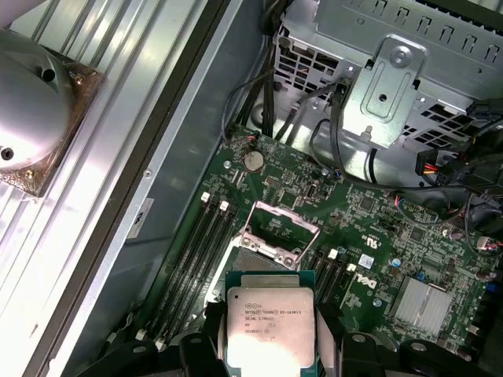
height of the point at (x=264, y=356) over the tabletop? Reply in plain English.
Its height is 18.0cm.

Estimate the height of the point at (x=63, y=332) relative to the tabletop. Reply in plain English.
It's 16.8cm up.

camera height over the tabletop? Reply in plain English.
It's 33.2cm up.

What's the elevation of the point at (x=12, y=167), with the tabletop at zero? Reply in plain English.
Its height is 2.2cm.

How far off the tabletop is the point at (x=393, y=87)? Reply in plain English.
It's 9.2cm up.

